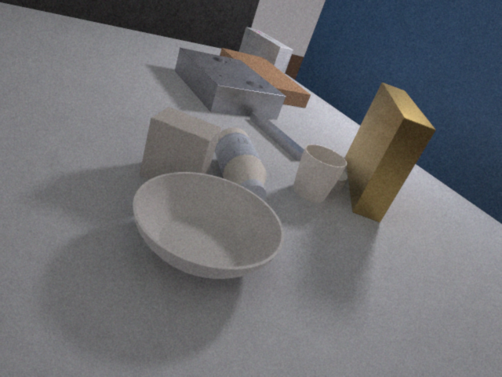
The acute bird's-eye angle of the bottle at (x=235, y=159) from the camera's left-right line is 76°.
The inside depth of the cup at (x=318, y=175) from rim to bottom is 5.7 centimetres.
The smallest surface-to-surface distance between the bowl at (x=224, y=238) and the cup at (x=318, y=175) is 12.2 centimetres.
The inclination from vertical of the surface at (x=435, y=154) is 0°.
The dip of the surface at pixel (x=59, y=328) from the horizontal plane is 0°.
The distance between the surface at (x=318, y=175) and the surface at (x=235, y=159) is 11.4 centimetres.
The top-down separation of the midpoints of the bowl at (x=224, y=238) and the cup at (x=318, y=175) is 22.0 centimetres.
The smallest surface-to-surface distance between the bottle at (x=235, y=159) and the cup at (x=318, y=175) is 5.8 centimetres.
